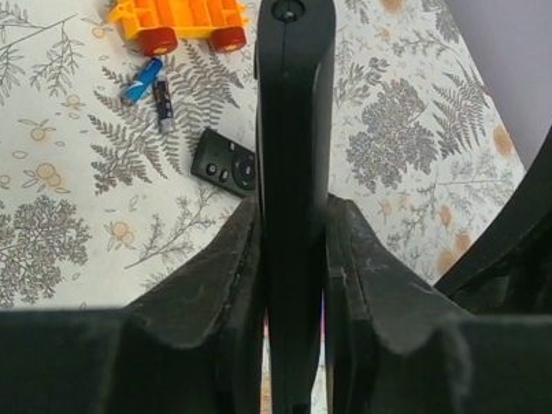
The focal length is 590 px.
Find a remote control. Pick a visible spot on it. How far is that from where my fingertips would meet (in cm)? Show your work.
Where the fingertips would meet: at (302, 212), depth ≈ 14.9 cm
Remote control: at (225, 159), depth ≈ 44.4 cm
Forward = object depth - fingertip depth = 44.4 - 14.9 = 29.5 cm
Right of the fingertips ≈ -6.2 cm
Down from the fingertips ≈ -0.2 cm
Total distance = √(forward² + right² + down²) = √(29.5² + (-6.2)² + (-0.2)²) = 30.1 cm
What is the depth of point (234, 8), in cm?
47.5
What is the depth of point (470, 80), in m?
0.739
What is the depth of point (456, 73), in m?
0.723
